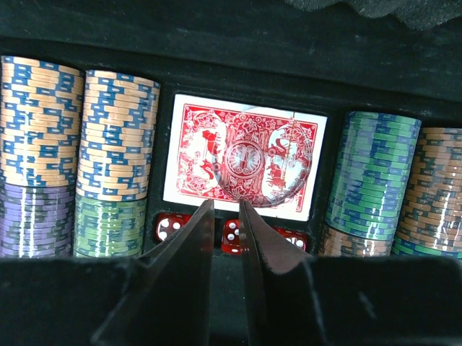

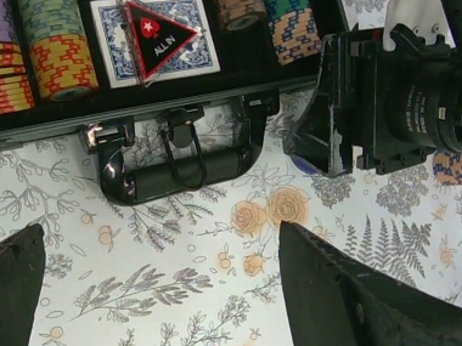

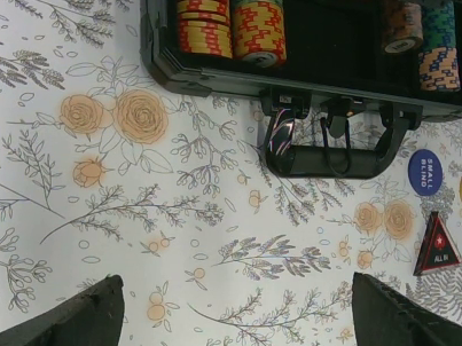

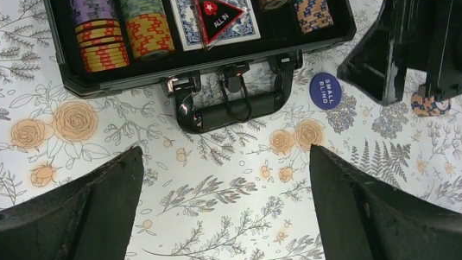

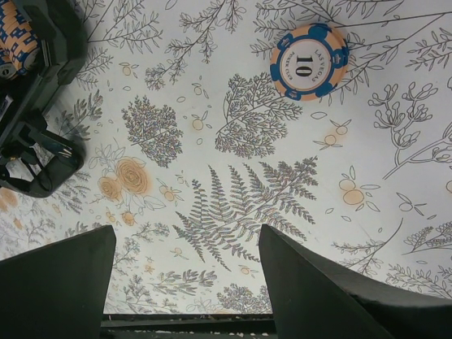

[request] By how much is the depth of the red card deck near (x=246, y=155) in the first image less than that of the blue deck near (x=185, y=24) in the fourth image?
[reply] 17.6 centimetres
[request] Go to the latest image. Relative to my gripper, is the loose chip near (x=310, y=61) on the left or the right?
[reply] right
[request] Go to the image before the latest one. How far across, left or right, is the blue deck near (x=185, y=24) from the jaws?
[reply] left by 4.2 centimetres
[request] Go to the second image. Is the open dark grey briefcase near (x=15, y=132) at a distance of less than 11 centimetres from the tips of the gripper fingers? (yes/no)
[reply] no
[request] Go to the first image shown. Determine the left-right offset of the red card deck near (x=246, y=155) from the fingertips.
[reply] right by 1.2 centimetres
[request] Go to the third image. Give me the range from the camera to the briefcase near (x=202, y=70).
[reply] 28.6 centimetres
